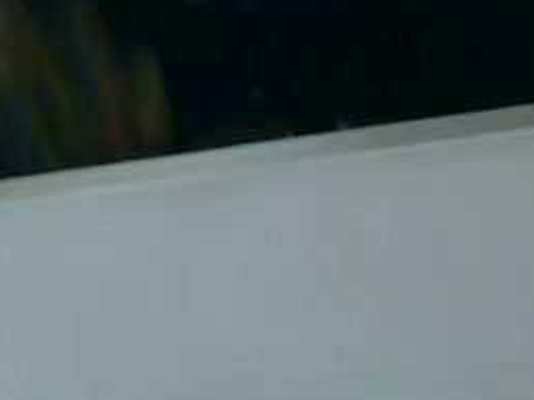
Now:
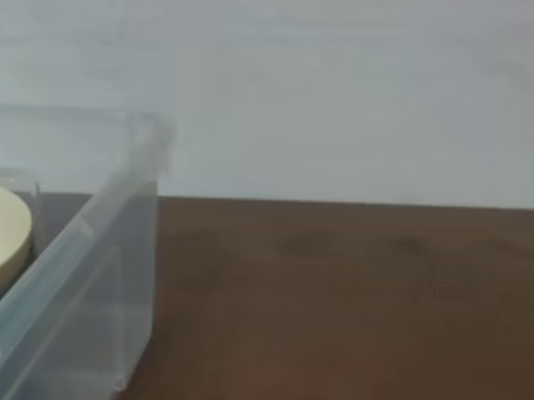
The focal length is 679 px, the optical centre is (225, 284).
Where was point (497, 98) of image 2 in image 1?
out of view
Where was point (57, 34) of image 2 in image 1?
out of view
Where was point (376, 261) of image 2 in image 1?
out of view
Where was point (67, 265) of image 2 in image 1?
out of view
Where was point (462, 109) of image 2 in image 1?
out of view
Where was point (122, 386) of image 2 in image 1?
out of view
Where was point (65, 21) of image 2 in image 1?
out of view
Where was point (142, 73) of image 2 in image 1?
out of view
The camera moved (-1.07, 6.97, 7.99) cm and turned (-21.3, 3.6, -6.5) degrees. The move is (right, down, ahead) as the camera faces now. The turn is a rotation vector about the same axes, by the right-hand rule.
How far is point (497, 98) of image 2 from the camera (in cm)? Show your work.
Match in image 1: out of view, so can't triangulate
Estimated depth ≈ 52.4 cm
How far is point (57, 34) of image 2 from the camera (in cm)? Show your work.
Match in image 1: out of view, so can't triangulate
Estimated depth ≈ 54.5 cm
